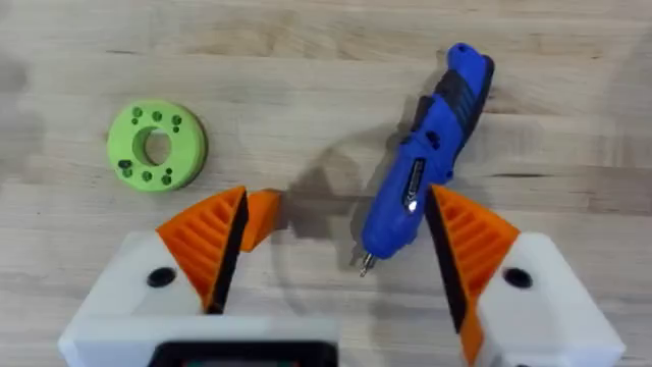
Q1. Could you tell me whether the green perforated disc would fit into a gap 13 centimetres wide? Answer yes or no.
A1. Yes.

Q2. Quick one: depth of the green perforated disc? Roughly is fine. Spell it out.
A2. Thirty-five centimetres.

